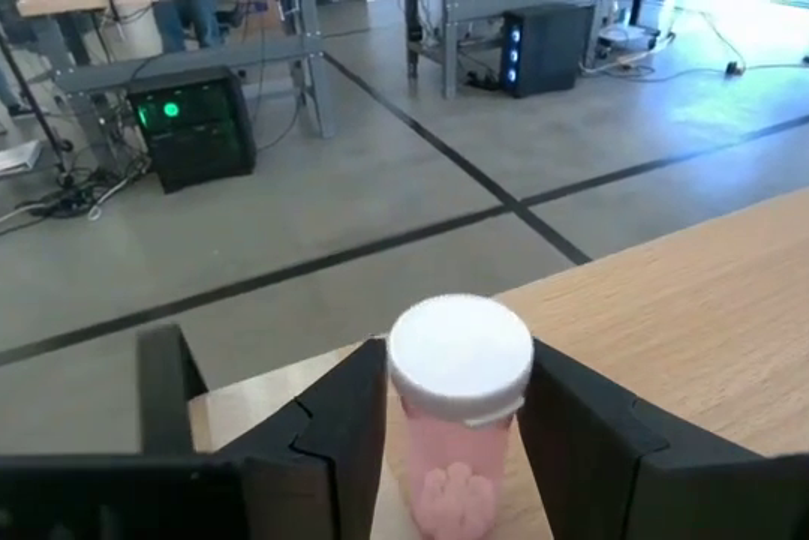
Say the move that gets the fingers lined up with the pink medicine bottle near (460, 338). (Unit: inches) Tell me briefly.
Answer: Adjust 0.0 inches to the right and 0.6 inches up.
